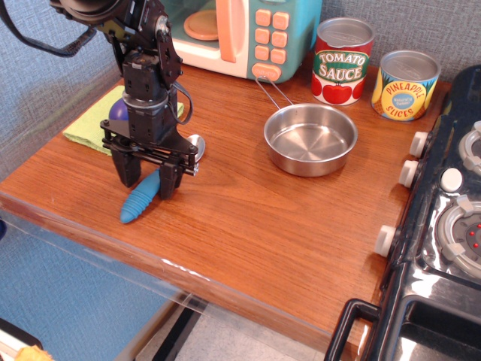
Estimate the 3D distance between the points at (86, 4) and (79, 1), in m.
0.005
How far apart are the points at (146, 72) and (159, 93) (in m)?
0.027
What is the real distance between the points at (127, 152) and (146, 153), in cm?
2.1
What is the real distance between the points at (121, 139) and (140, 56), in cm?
9.3
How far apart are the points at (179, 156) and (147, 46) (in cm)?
11.9
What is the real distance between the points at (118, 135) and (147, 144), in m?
0.042
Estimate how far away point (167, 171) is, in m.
0.434
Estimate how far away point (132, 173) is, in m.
0.477
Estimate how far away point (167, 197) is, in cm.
45.9
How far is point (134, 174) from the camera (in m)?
0.481
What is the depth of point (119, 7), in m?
0.283
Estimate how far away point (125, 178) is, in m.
0.466
